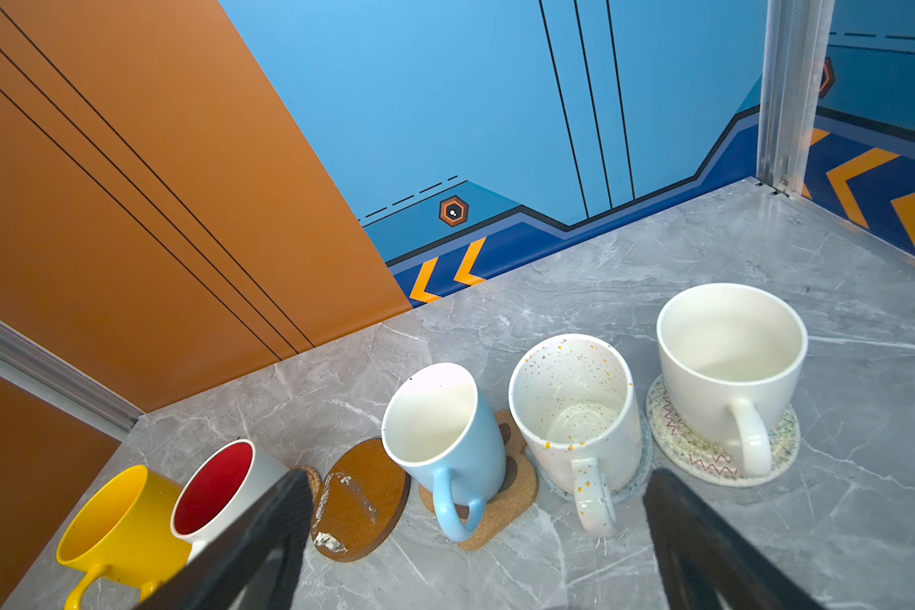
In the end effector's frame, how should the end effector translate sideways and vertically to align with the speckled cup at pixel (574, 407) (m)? Right by 0.09 m, down by 0.16 m.
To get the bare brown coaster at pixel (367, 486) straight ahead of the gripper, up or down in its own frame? Down.
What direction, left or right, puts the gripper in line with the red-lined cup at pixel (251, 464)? Left.
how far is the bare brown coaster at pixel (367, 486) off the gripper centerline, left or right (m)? Left by 0.12 m.
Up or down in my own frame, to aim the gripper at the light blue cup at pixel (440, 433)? Down.
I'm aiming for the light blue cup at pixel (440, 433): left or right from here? Left.
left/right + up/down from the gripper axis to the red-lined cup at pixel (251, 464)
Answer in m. Left by 0.22 m, down by 0.21 m.
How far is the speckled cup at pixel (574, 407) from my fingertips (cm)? 27 cm.
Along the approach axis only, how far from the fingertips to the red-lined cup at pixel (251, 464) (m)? 0.17 m.
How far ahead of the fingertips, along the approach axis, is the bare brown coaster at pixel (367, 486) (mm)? 180 mm.
